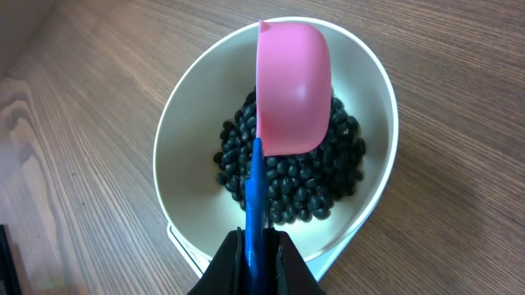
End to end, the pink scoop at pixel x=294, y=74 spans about seven centimetres.
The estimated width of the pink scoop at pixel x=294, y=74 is four centimetres.
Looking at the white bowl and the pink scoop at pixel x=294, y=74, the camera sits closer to the pink scoop.
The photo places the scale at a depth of twenty-one centimetres.
